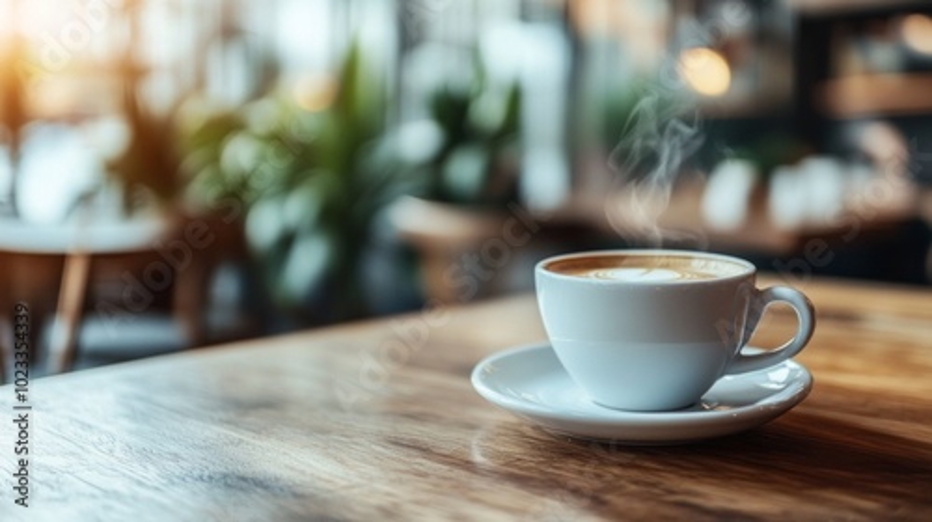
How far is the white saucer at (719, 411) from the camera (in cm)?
55.1
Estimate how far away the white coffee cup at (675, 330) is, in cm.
52.9
